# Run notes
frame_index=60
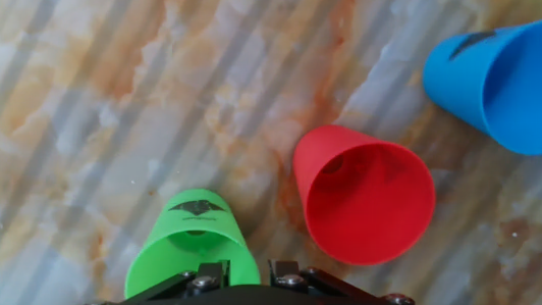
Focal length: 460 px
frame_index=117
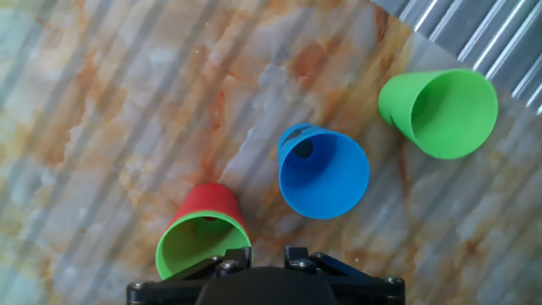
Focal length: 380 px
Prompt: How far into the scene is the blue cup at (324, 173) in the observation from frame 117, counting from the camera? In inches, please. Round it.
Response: approximately 15 inches

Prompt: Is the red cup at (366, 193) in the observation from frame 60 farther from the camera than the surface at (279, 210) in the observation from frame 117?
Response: nope

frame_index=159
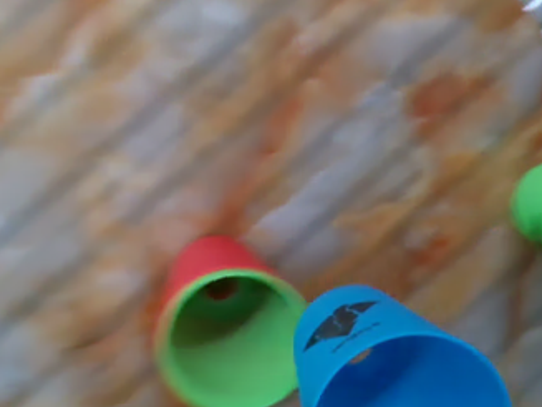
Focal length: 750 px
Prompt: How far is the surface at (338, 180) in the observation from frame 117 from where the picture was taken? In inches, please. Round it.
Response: approximately 14 inches

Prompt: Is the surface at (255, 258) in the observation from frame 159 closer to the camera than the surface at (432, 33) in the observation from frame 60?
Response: nope

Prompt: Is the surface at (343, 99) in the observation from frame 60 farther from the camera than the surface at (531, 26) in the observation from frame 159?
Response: nope

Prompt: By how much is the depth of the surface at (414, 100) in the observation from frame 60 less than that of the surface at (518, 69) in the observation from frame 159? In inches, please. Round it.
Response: 5 inches

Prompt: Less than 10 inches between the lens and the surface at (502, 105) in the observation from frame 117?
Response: nope

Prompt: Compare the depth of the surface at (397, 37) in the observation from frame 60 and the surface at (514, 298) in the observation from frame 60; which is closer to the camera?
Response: the surface at (397, 37) in the observation from frame 60

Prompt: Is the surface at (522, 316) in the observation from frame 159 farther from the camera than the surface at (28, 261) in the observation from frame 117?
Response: yep

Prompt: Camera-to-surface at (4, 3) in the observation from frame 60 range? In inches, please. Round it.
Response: approximately 11 inches

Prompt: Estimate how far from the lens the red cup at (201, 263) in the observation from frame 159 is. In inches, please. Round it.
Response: approximately 15 inches

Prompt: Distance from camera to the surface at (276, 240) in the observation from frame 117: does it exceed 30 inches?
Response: nope

